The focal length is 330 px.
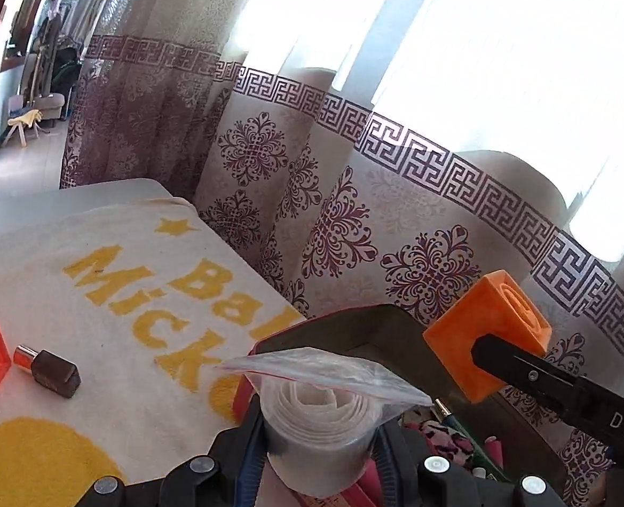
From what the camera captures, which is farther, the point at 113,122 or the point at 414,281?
the point at 113,122

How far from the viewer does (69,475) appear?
121 mm

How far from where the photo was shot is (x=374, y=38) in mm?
360

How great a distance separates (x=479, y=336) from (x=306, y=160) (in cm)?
37.1

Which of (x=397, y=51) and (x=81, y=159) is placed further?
(x=81, y=159)

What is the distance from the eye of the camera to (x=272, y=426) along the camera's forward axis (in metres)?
0.089

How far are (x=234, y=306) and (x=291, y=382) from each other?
0.735ft

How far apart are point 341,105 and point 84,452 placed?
1.495 ft

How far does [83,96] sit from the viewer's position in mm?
457

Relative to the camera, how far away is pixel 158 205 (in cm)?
44.5

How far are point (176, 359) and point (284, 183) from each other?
401 mm

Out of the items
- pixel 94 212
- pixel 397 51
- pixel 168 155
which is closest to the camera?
pixel 397 51

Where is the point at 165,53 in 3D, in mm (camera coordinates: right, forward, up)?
(-236, 430, 342)

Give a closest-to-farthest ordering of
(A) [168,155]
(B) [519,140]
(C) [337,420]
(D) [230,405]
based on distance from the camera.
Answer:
(C) [337,420] → (D) [230,405] → (B) [519,140] → (A) [168,155]

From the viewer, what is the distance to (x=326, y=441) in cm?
8.5

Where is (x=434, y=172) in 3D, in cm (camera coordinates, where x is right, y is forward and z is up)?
(12.3, 31.5, 8.7)

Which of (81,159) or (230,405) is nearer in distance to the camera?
(230,405)

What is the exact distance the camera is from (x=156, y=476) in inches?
5.78

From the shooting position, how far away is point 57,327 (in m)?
0.210

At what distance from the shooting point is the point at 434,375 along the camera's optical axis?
28.2cm

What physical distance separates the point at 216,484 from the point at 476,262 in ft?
1.175

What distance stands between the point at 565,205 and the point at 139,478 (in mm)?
423

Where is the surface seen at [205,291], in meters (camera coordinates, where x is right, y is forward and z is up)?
(-0.107, 0.317, -0.036)
